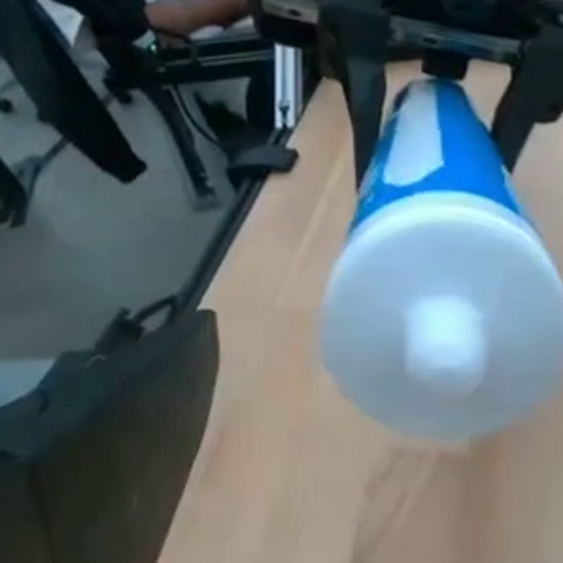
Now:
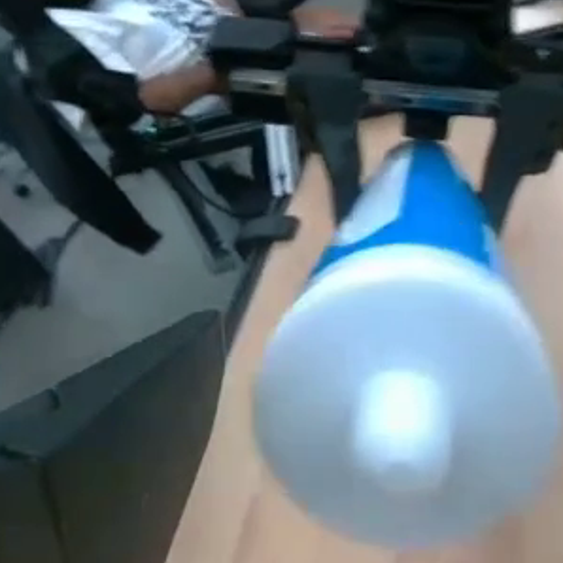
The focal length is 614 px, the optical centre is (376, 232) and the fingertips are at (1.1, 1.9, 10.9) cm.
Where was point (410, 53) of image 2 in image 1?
out of view
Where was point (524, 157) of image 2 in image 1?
[538, 107]
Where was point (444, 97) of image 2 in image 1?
[468, 41]
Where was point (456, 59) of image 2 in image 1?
[485, 6]
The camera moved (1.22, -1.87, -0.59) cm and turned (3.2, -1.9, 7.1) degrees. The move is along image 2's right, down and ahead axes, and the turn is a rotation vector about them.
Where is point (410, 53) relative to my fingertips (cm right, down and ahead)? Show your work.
In image 1: out of view, so can't triangulate
Estimated depth ≈ 24.8 cm
Right of the camera = (x - centre x) * depth / focal length = (410 - 376) * 24.8 / 614 = 1.4 cm
Down from the camera = (y - centre y) * depth / focal length = (53 - 232) * 24.8 / 614 = -7.2 cm
Offset = (right, down, depth) - fingertips = (1.4, -7.2, 24.8) - (1.1, 1.9, 10.9) = (0.3, -9.1, 13.9) cm
Would closing now pinch that exact spot? no
